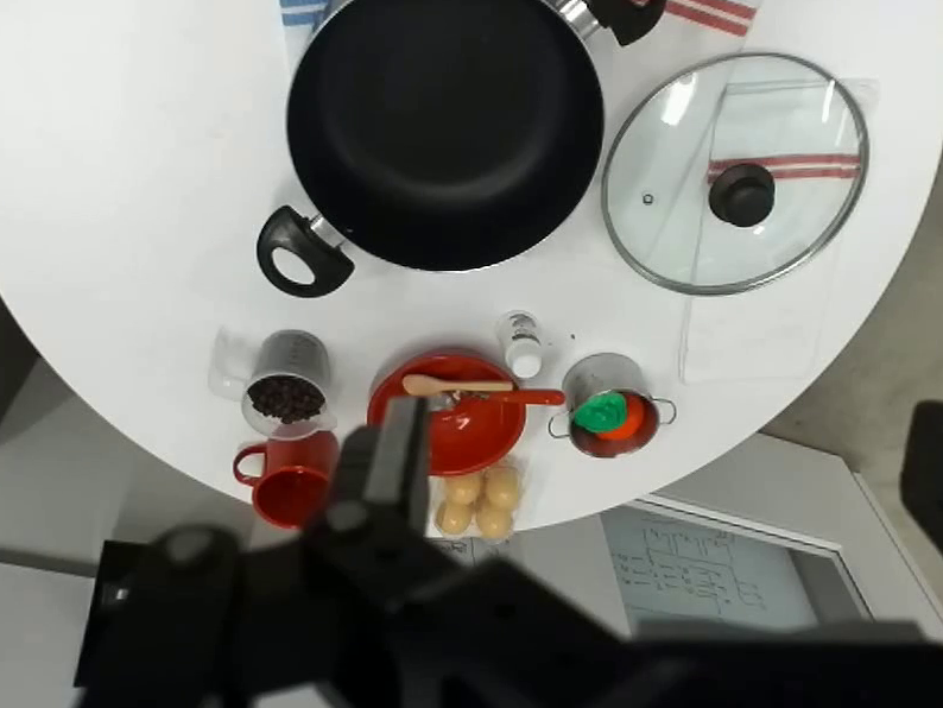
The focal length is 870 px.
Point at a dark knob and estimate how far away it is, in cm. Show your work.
Position in the image: (744, 184)
Opposite edges: (708, 196), (773, 196)
Span in the image = 773 - 708 = 65 px
Actual span ≈ 5.8 cm
Depth = focal length * actual span / span in the image = 870 * 5.8 / 65 = 77.6 cm
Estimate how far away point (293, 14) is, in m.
0.710
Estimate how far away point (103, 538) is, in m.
1.390
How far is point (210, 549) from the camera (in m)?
0.105
